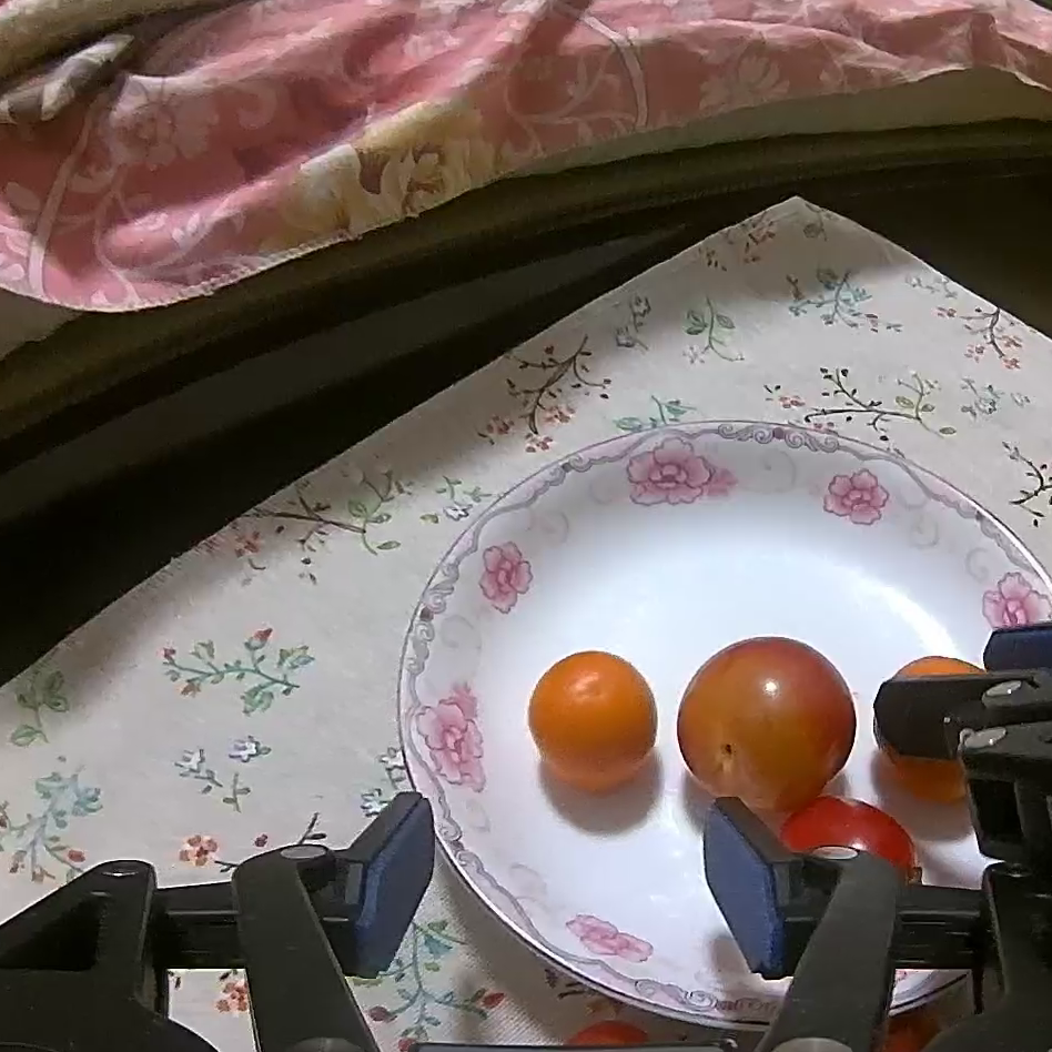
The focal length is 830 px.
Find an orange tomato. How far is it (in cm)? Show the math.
Pixel: (590, 712)
Edge pixels: (568, 657), (621, 784)
Apparent span = √((621 - 568)² + (784 - 657)²) = 138 px
Actual span ≈ 3.4 cm
Distance from the camera = focal length × actual span / apparent span = 830 × 3.4 / 138 = 20.4 cm
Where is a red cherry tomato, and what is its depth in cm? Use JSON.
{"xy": [604, 1028], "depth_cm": 17.4}
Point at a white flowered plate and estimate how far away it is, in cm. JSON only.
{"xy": [677, 542], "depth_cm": 25.8}
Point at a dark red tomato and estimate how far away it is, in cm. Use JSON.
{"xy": [826, 822], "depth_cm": 17.6}
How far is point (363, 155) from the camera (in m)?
0.236
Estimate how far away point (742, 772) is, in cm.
18.5
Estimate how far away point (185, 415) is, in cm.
27.7
